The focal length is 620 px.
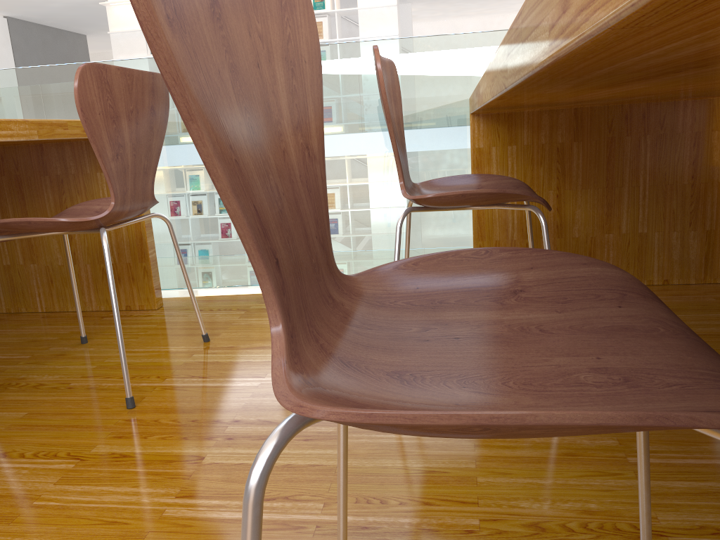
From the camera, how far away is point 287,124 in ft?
1.66

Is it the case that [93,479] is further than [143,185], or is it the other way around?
[143,185]

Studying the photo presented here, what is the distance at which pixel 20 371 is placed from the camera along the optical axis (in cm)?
155

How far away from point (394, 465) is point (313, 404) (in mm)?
734

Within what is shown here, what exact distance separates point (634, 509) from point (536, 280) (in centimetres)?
46

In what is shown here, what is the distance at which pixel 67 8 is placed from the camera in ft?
26.8

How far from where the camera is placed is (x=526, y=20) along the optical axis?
383 mm

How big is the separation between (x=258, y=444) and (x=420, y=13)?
33.7 ft

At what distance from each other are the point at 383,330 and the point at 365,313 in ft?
0.12

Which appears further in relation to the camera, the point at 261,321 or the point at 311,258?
the point at 261,321

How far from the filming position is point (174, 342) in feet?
5.57

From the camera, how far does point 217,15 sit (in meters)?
0.39

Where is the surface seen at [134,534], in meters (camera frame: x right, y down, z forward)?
(-0.32, 0.37, 0.88)

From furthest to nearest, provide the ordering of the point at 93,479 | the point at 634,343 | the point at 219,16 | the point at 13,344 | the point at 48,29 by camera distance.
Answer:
the point at 48,29, the point at 13,344, the point at 93,479, the point at 634,343, the point at 219,16

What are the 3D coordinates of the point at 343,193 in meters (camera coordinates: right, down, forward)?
(-0.05, -0.25, 2.05)

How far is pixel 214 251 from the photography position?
2120mm

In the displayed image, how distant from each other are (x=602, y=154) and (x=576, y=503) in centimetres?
128

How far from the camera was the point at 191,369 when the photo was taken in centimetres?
149

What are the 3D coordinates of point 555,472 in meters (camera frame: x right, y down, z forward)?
(0.30, 0.31, 0.96)

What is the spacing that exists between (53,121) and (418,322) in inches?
53.5

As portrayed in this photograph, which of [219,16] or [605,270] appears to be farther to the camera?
[605,270]

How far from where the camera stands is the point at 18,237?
1.38 m

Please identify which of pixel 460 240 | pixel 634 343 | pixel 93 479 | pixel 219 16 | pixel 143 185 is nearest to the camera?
pixel 219 16
